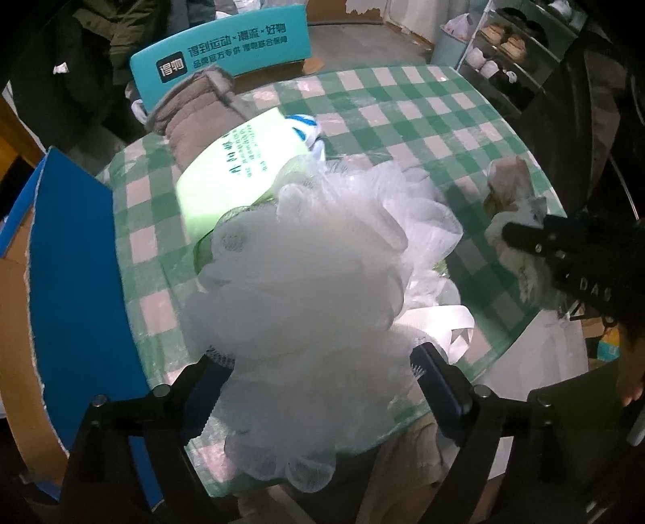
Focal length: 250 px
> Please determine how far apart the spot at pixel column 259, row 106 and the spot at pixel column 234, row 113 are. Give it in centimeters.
10.3
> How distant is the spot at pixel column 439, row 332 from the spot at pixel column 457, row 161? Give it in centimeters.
25.7
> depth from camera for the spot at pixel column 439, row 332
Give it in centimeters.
10.7
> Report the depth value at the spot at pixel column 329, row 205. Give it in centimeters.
10.8
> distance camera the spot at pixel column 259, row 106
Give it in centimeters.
24.5
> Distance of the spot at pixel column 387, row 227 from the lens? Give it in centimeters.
10.9
